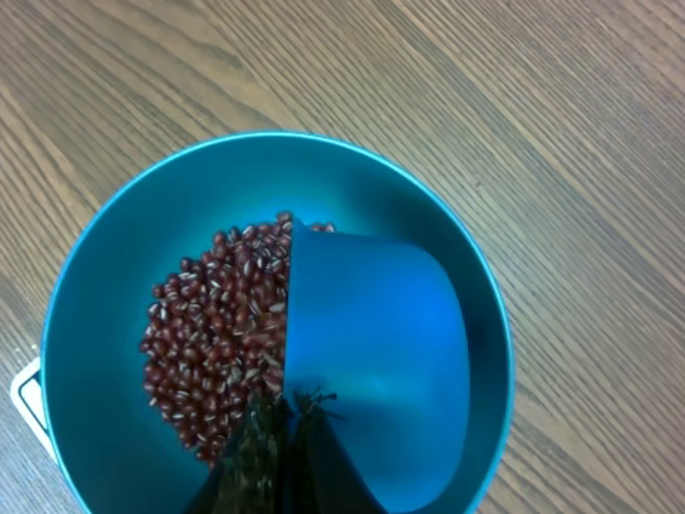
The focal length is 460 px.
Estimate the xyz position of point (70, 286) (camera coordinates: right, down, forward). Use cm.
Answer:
(-10.2, 1.1, 16.4)

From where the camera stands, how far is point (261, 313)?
0.21 meters

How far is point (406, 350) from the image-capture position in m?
0.11

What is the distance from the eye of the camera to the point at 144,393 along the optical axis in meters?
0.21

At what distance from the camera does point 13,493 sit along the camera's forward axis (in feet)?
0.83

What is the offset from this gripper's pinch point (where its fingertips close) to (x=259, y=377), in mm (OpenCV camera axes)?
(-28, 20, 113)

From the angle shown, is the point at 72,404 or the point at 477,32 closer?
the point at 72,404

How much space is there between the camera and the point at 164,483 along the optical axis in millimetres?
190

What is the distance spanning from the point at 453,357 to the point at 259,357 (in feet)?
0.38

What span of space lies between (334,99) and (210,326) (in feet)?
0.50

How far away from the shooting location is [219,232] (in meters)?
0.22

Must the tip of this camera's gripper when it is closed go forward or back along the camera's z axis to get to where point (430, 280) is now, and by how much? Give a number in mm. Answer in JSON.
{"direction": "forward", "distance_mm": 31}

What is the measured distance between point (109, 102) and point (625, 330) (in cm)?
32.8

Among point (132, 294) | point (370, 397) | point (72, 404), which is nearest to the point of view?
point (370, 397)

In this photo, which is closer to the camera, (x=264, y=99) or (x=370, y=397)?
(x=370, y=397)

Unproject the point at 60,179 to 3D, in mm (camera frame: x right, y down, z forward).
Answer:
(-171, -47, 264)

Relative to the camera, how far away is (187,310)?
0.21 m

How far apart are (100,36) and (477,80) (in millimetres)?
230

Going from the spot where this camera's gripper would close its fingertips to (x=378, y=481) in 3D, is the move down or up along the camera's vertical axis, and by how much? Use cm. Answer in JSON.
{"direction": "down", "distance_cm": 2.1}

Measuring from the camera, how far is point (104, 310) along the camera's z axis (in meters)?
0.19

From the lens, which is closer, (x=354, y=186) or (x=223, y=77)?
(x=354, y=186)

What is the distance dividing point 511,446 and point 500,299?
0.468 feet

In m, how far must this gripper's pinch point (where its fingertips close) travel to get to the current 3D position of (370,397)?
0.02

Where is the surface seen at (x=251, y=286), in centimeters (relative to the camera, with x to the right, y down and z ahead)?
(-4.3, 1.4, 21.4)

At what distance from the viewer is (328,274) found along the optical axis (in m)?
0.12

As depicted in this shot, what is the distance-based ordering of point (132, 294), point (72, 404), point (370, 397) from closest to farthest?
point (370, 397) < point (72, 404) < point (132, 294)

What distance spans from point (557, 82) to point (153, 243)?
24.3 cm
